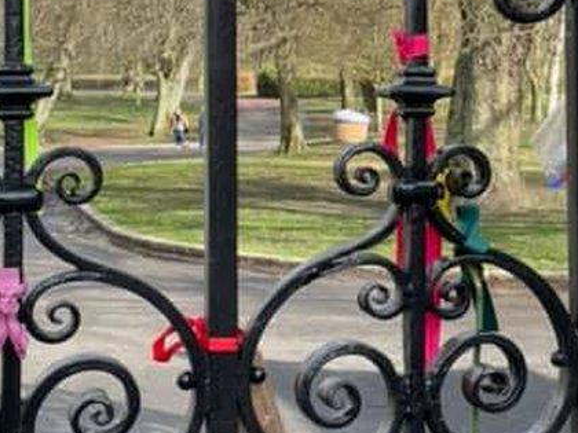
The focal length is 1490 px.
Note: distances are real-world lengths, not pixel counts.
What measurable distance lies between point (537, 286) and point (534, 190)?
21.3m

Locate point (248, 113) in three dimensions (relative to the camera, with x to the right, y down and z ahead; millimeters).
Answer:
(-1832, -4689, 68239)

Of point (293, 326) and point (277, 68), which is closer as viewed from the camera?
point (293, 326)

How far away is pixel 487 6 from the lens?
17.5 m

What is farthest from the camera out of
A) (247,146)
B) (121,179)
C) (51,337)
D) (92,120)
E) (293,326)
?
(92,120)

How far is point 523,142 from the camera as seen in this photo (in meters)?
27.6

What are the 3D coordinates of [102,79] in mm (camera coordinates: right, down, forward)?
(-6955, -5163, 56771)

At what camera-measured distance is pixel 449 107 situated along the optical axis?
19.9 metres

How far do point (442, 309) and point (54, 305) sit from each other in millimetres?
489

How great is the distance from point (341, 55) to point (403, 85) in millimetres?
27750

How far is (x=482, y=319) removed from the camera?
2090 mm

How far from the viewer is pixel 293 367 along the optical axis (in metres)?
9.78

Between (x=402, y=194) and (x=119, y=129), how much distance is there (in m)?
57.0

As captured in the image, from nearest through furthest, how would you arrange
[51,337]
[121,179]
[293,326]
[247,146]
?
1. [51,337]
2. [293,326]
3. [121,179]
4. [247,146]

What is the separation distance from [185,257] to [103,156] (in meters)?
26.1

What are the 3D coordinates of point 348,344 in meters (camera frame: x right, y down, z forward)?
(0.08, 0.16, 1.92)

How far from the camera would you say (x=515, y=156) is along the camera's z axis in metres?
21.7

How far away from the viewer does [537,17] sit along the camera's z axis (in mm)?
1905

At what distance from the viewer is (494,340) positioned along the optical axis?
6.36ft

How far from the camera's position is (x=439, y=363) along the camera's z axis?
191 centimetres

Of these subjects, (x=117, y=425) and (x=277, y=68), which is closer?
(x=117, y=425)

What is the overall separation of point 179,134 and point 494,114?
32.1 m

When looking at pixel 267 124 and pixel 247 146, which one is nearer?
pixel 247 146
